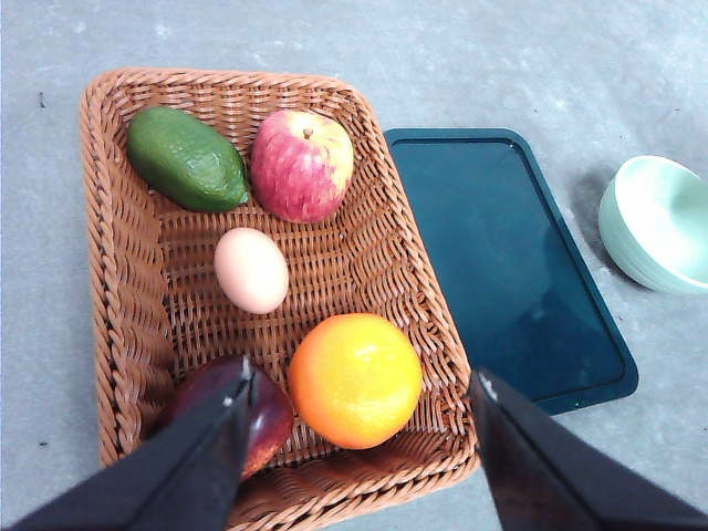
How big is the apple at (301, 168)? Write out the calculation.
True span ≈ 7.6 cm
Edges: (298, 222), (305, 111)
Span in the image = √((305 − 298)² + (222 − 111)²) = 111 px
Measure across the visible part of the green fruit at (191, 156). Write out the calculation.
True span ≈ 5.5 cm
Edges: (166, 195), (210, 128)
Span in the image = √((210 − 166)² + (195 − 128)²) = 80 px
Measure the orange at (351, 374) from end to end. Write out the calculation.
True span ≈ 7.5 cm
Edges: (309, 332), (403, 426)
Span in the image = √((403 − 309)² + (426 − 332)²) = 133 px
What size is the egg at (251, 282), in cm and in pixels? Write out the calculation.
True span ≈ 5.5 cm
Edges: (251, 228), (251, 312)
Span in the image = 312 − 228 = 84 px
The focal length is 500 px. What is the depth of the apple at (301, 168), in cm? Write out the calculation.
Distance from the camera = focal length × true span / span in the image = 500 × 7.6 / 111 = 34.2 cm
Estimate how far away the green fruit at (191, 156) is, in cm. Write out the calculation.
Distance from the camera = focal length × true span / span in the image = 500 × 5.5 / 80 = 34.4 cm
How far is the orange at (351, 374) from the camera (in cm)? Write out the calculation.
Distance from the camera = focal length × true span / span in the image = 500 × 7.5 / 133 = 28.2 cm
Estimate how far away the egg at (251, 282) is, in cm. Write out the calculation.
Distance from the camera = focal length × true span / span in the image = 500 × 5.5 / 84 = 32.7 cm
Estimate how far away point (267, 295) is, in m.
0.308
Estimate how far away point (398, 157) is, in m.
0.454
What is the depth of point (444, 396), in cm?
30.5
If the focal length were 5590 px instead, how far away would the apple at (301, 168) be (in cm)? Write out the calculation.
Distance from the camera = focal length × true span / span in the image = 5590 × 7.6 / 111 = 382.7 cm
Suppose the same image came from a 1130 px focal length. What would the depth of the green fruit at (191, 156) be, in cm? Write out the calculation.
Distance from the camera = focal length × true span / span in the image = 1130 × 5.5 / 80 = 77.7 cm
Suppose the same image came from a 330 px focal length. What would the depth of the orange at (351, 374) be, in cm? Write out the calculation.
Distance from the camera = focal length × true span / span in the image = 330 × 7.5 / 133 = 18.6 cm
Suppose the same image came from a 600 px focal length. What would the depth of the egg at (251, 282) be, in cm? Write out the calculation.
Distance from the camera = focal length × true span / span in the image = 600 × 5.5 / 84 = 39.3 cm
